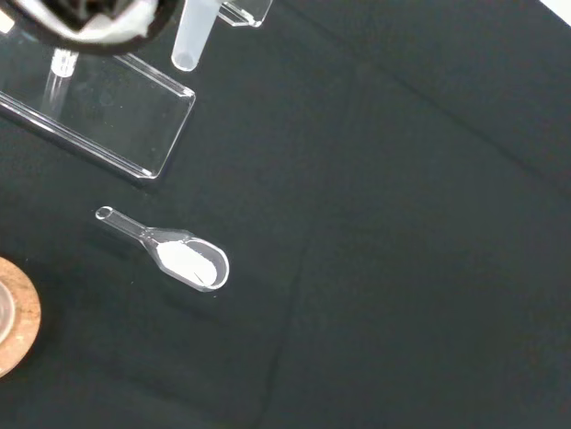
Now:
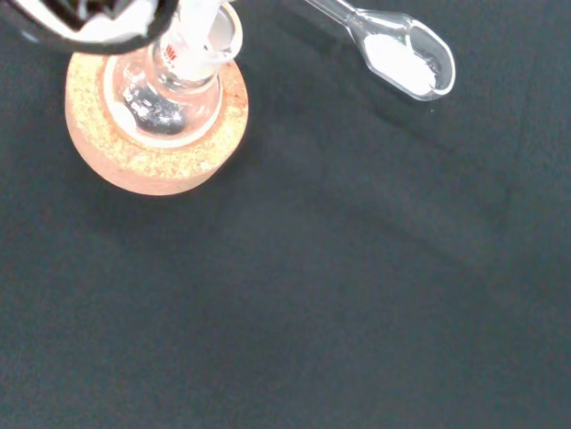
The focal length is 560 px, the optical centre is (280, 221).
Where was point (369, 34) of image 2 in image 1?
[159, 243]
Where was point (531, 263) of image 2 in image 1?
[296, 415]
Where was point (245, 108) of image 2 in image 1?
[36, 319]
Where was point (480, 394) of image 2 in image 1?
out of view
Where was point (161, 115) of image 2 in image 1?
out of view
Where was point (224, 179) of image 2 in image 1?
[26, 370]
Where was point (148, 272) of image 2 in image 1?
out of view
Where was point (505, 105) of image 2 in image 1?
[279, 285]
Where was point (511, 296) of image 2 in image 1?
out of view
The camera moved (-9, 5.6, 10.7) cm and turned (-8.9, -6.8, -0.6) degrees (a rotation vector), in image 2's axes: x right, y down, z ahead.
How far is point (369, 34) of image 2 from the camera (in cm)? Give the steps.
Match in image 1: (159, 243)
Lens distortion: small
Without the rotation = (159, 243) rotated by (8.9, 6.8, 0.6) degrees = (227, 155)
Shift in x = 227 − 369 = -142 px
Pixels from centre = 227 − 280 = -53 px
Depth = (focal length × move right − pixels from centre × move ahead) ÷ shift = (560 × (-9) − (-53) × 10.7) ÷ (-142) = (-5040 − (-567.1)) ÷ (-142) = -4472.9 ÷ (-142) = 31.5 cm
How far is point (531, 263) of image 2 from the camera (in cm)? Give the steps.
Match in image 1: (296, 415)
Lens distortion: small
Without the rotation = (296, 415) rotated by (8.9, 6.8, 0.6) degrees = (360, 324)
Shift in x = 360 − 531 = -171 px
Pixels from centre = 360 − 280 = 80 px
Depth = (focal length × move right − pixels from centre × move ahead) ÷ shift = (560 × (-9) − 80 × 10.7) ÷ (-171) = (-5040 − 856) ÷ (-171) = -5896 ÷ (-171) = 34.5 cm
